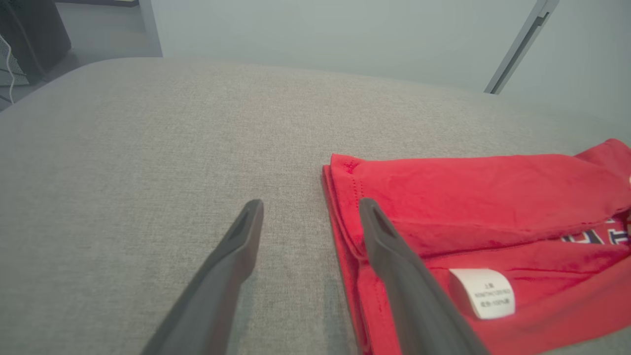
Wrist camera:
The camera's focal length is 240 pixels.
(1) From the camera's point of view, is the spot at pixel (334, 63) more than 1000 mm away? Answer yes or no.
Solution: no
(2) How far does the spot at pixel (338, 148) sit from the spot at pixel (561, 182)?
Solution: 201 mm
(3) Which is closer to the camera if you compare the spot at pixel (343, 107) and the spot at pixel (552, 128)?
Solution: the spot at pixel (343, 107)
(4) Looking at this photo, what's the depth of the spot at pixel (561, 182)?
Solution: 207 mm
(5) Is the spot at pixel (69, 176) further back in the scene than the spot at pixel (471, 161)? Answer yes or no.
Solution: no
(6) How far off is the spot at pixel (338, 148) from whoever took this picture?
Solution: 225 mm
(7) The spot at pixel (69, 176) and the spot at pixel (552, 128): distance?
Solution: 550 mm
